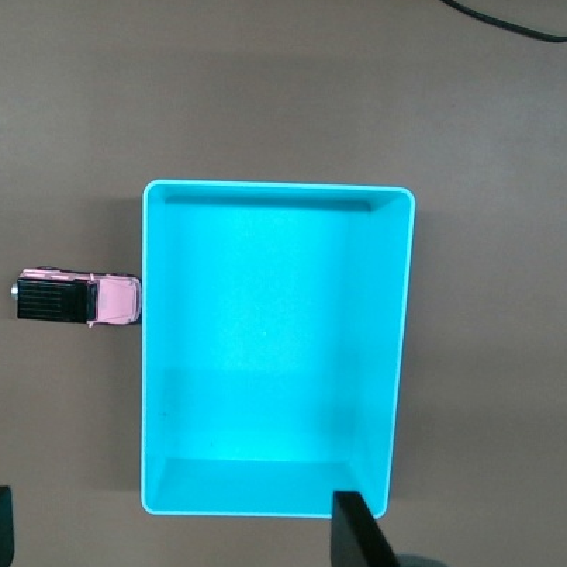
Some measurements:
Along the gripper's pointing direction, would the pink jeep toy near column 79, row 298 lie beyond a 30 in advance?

no

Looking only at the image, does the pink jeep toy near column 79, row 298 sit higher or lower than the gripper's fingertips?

In the image, the pink jeep toy near column 79, row 298 appears higher than the gripper's fingertips.

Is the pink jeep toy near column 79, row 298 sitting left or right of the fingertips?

For alignment with the pink jeep toy near column 79, row 298, the direction of travel is left.

